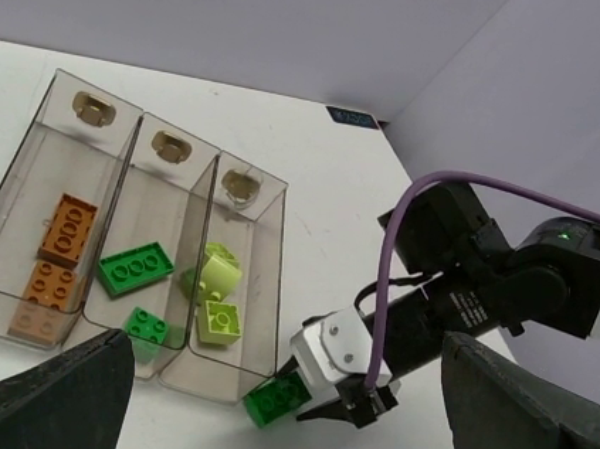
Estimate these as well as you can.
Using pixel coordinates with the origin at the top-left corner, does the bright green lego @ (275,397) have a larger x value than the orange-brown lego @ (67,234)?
yes

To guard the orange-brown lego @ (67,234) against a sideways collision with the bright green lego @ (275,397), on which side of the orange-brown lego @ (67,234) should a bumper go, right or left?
right

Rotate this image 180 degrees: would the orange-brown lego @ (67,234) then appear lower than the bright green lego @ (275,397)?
yes

